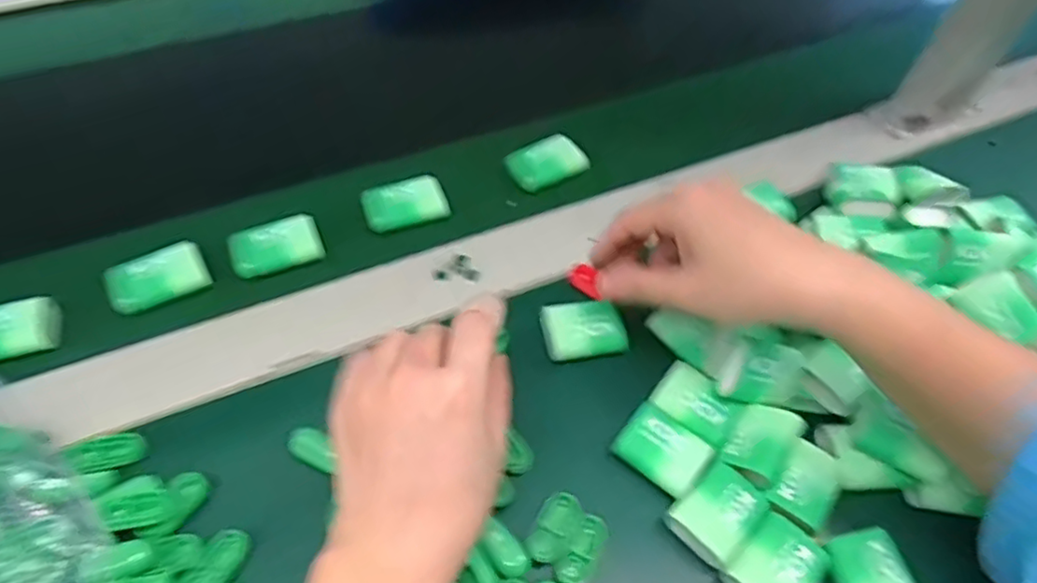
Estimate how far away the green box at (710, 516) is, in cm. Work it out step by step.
Edge pixels: (750, 482), (689, 548)
True size ≈ 4.6 cm
Apparent size = sqrt((750 - 689)^2 + (548 - 482)^2) = 90 px
Focal length ≈ 640 px
Depth = focal length * true size / apparent size = 640 * 4.6 / 90 = 32.7 cm
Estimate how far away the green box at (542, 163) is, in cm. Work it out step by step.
Edge pixels: (511, 177), (580, 148)
True size ≈ 5.5 cm
Apparent size = sqrt((580 - 511)^2 + (177 - 148)^2) = 75 px
Depth = focal length * true size / apparent size = 640 * 5.5 / 75 = 46.9 cm
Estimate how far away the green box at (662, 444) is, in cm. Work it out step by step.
Edge pixels: (626, 422), (699, 477)
True size ≈ 4.9 cm
Apparent size = sqrt((699 - 626)^2 + (477 - 422)^2) = 91 px
Depth = focal length * true size / apparent size = 640 * 4.9 / 91 = 34.5 cm
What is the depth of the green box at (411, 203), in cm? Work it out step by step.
Edge pixels: (363, 214), (444, 193)
True size ≈ 5.7 cm
Apparent size = sqrt((444 - 363)^2 + (214 - 193)^2) = 84 px
Depth = focal length * true size / apparent size = 640 * 5.7 / 84 = 43.4 cm
